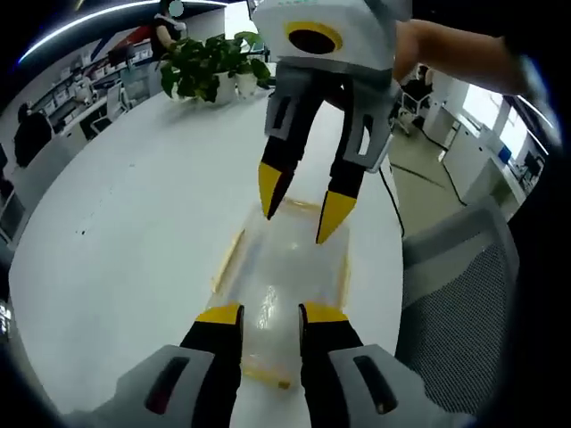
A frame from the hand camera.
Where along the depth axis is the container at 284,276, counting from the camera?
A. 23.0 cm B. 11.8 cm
A.

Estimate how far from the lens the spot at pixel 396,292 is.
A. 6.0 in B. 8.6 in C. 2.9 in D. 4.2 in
B.

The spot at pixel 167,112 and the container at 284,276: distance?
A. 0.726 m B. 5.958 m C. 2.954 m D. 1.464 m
A.

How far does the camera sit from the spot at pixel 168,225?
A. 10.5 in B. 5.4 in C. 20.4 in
A.

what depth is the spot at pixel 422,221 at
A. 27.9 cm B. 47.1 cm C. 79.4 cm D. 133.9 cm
D.

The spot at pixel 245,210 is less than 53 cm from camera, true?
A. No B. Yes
B.

